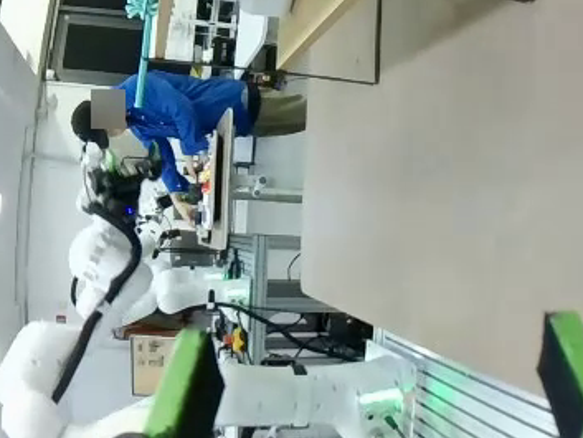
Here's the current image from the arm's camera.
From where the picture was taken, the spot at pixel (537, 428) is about 69 cm away.
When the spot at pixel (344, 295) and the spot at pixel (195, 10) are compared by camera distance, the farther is the spot at pixel (195, 10).
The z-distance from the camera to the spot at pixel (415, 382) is 101 cm.
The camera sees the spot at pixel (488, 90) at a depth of 58 cm.
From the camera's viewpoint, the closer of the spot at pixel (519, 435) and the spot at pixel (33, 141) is the spot at pixel (519, 435).
